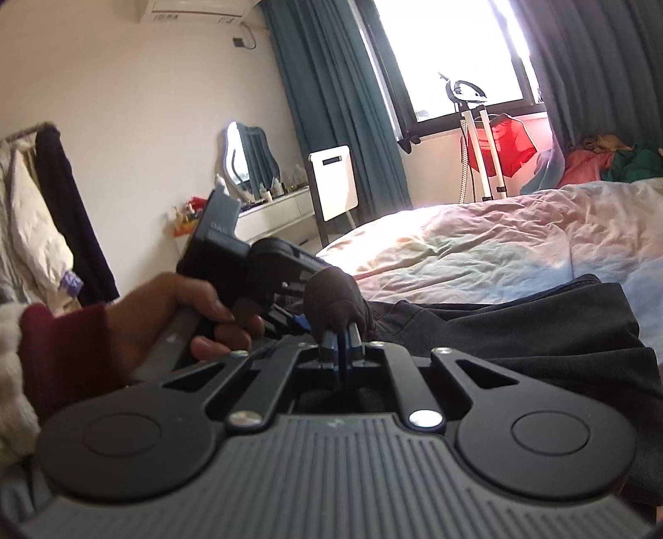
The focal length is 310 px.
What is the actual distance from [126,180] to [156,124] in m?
0.384

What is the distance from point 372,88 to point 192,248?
1958 millimetres

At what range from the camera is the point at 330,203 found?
1.620 m

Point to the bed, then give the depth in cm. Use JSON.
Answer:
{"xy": [477, 249], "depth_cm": 55.5}

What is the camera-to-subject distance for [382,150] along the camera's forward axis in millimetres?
1928

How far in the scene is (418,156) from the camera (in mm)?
1889

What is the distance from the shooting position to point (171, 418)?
0.170ft

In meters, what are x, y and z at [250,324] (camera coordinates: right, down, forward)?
(-0.073, 0.056, 0.247)

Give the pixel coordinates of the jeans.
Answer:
(518, 332)

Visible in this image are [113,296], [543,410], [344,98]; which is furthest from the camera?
[344,98]

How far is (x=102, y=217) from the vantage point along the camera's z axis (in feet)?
4.025

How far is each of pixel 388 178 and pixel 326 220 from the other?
2.074 ft

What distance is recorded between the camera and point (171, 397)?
5.9 cm

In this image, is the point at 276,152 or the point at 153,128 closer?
the point at 153,128

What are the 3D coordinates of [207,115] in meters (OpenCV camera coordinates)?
(-0.824, -0.896, 1.687)

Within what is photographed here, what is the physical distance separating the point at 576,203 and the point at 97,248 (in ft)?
4.780

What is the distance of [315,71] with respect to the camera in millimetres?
1990

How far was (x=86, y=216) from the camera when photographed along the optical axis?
84.0 centimetres

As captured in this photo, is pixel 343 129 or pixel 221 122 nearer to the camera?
pixel 221 122
